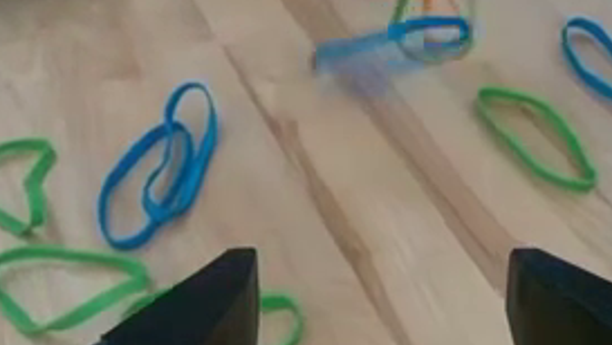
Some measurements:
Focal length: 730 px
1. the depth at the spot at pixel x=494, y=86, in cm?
Roughly 37.2 cm
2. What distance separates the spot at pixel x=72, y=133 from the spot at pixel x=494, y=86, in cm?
Roughly 21.7 cm
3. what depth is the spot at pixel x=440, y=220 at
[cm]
Roughly 31.9 cm
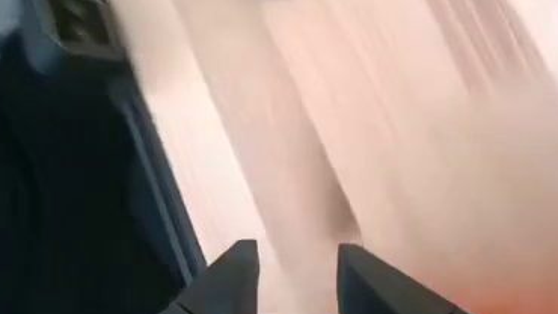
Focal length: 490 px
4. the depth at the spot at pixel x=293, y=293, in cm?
Roughly 23.8 cm
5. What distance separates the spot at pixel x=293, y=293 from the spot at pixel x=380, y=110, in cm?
Roughly 9.7 cm
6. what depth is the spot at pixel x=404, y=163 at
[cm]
Roughly 21.0 cm
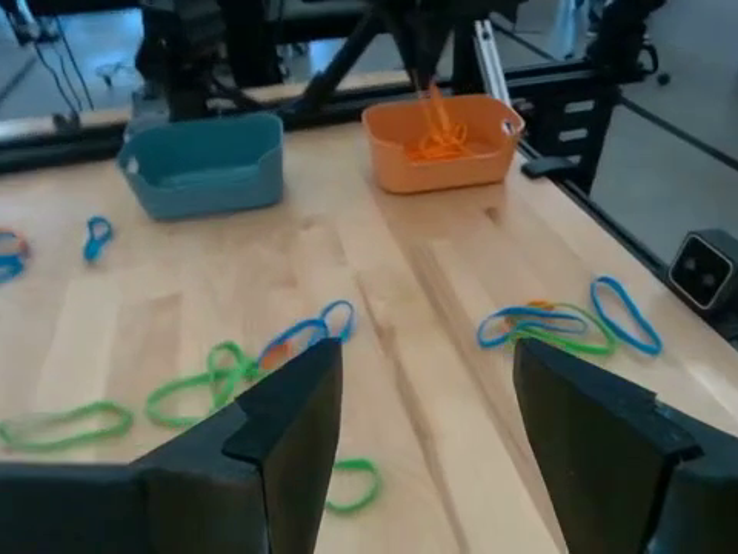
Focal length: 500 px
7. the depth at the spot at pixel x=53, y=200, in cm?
Roughly 53.9 cm
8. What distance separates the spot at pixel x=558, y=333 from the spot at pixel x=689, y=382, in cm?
Roughly 8.6 cm
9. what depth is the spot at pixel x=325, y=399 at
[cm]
Roughly 8.6 cm
